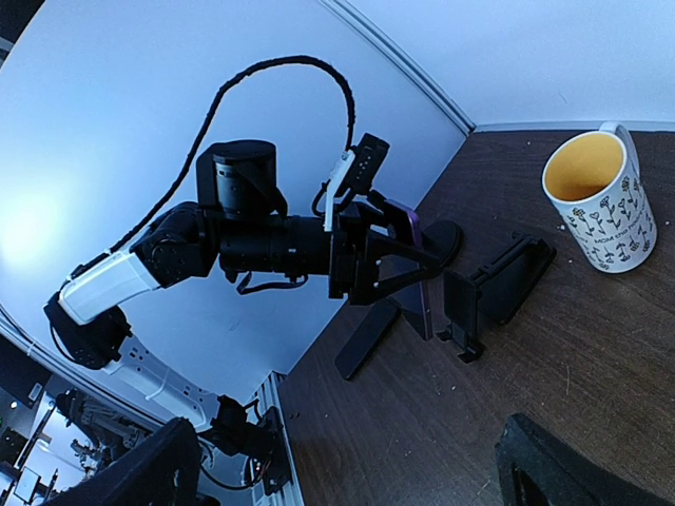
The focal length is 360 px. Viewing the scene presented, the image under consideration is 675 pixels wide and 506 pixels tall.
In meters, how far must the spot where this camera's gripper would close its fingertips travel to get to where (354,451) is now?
0.417

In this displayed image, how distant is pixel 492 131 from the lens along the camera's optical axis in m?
0.651

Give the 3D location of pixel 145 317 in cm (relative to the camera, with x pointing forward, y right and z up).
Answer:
(67.6, -42.1, -14.4)

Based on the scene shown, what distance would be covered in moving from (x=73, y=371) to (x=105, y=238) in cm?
34.9

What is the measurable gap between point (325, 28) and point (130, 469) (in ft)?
2.504

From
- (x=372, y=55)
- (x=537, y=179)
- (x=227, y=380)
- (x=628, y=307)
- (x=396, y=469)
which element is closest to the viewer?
(x=628, y=307)

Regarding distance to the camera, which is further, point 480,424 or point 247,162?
point 480,424

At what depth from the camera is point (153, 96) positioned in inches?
22.76

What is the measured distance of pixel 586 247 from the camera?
11.36 inches

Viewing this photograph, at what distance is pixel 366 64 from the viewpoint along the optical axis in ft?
2.229

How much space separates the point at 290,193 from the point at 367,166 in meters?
0.416

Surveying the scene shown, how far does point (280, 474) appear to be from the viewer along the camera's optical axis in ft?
1.684

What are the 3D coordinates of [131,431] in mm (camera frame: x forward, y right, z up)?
(1168, -871, -747)

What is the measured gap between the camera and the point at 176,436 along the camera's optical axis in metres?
0.082

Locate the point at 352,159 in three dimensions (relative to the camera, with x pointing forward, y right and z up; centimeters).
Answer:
(30.5, 0.9, 7.9)

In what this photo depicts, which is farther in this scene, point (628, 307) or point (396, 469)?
point (396, 469)

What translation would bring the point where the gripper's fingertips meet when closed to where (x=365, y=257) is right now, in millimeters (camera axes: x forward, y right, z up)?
(208, 17, 48)

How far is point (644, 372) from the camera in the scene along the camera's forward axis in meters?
0.216

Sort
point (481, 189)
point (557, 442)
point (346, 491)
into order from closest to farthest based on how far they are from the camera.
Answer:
point (557, 442), point (346, 491), point (481, 189)

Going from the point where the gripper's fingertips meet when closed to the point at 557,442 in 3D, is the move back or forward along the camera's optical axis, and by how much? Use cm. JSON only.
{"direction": "back", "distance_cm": 2.5}

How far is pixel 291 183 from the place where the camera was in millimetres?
698

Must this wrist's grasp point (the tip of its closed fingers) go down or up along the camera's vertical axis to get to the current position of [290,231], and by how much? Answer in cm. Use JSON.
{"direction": "up", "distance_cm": 7.2}

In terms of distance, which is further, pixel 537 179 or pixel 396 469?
pixel 537 179

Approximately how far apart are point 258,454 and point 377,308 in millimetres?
343

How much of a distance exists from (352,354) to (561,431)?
0.375 metres

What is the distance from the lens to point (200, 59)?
58.6 cm

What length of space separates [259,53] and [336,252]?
1.701 ft
